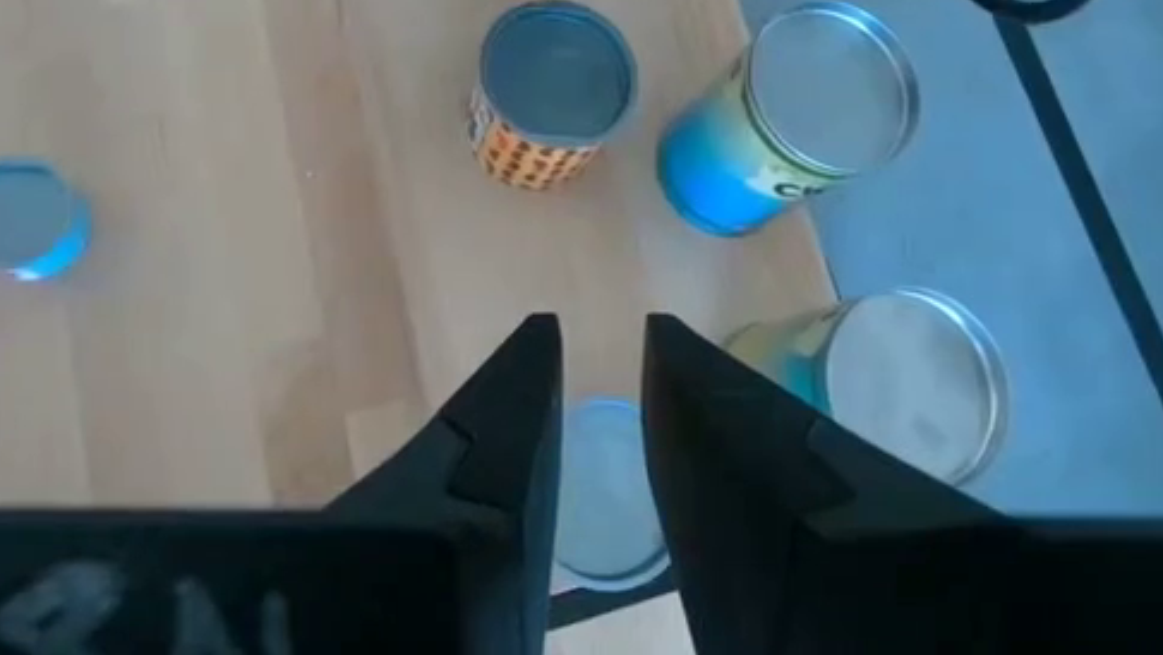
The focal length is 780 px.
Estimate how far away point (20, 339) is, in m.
0.439
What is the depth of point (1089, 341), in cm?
153.8
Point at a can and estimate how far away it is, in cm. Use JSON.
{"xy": [804, 118], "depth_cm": 27.8}
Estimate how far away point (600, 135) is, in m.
0.308
